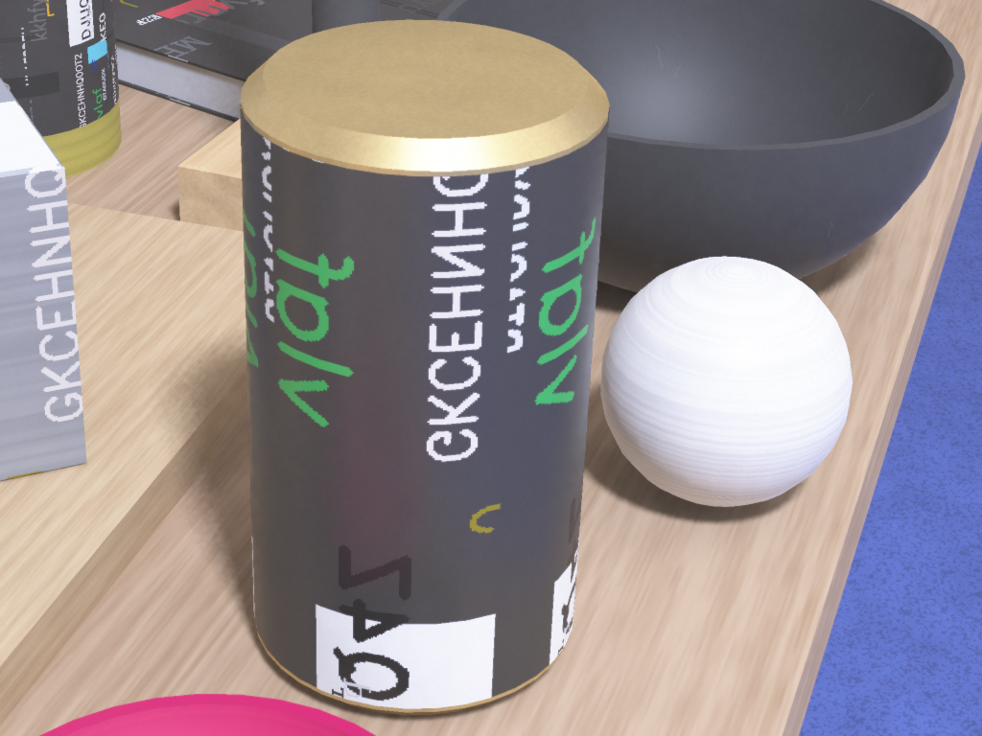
Who is nearer to the camera, the bowl at pixel (749, 101) or the ball at pixel (726, 381)? Answer in JSON.
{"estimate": "ball"}

Tell me the distance between the camera and the can at pixel (419, 356). Give it in mm. Answer in JSON.
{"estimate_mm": 342}

distance from camera to point (60, 326), in mm? Answer in JSON.
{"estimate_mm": 418}

Compute the depth of point (228, 135) in camera coordinates. Give it in mm. Answer in JSON.
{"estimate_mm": 580}

